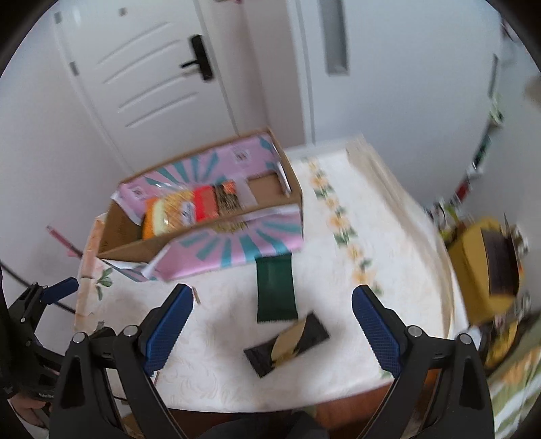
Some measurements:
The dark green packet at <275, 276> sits 276 mm from the camera.
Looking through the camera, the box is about 255 mm away.
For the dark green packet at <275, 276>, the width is 48 mm.
